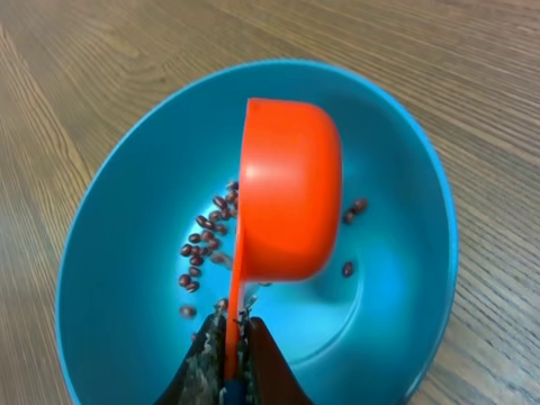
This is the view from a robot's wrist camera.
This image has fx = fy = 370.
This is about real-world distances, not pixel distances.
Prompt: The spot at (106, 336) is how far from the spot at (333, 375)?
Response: 10.6 centimeters or so.

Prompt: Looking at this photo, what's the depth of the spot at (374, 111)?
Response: Around 14.6 centimeters.

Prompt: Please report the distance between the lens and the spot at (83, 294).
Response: I'd estimate 16.9 centimeters.

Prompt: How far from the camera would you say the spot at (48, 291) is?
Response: Depth: 30.6 centimeters.

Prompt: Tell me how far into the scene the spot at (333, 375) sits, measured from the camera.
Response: Close to 16.4 centimeters.

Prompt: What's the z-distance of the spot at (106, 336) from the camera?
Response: About 16.7 centimeters.

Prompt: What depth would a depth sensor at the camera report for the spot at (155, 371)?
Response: It's about 17.1 centimeters away.

